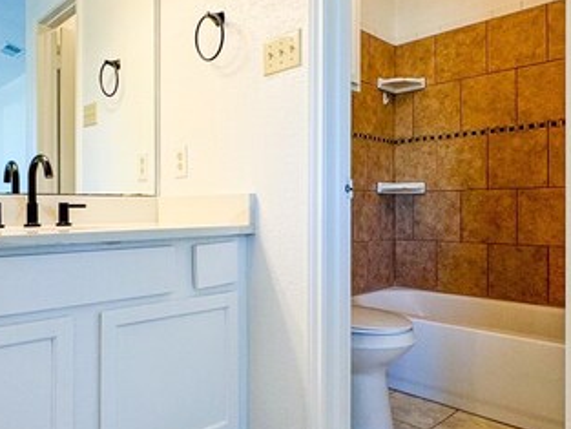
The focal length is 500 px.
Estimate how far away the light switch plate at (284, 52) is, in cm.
152.4
